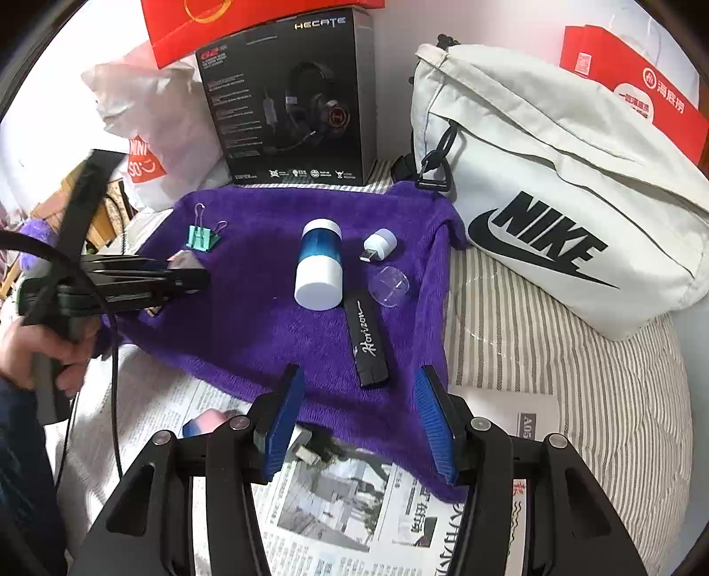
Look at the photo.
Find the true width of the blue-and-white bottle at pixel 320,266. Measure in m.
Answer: 0.034 meters
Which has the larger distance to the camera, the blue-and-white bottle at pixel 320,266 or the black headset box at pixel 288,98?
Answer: The black headset box
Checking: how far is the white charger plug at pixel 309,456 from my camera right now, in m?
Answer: 0.138 meters
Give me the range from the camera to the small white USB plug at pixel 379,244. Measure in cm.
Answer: 22.8 centimeters
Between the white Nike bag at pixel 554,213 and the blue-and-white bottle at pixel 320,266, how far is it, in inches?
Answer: 7.1 inches
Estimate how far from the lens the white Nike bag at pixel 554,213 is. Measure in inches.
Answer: 6.1 inches
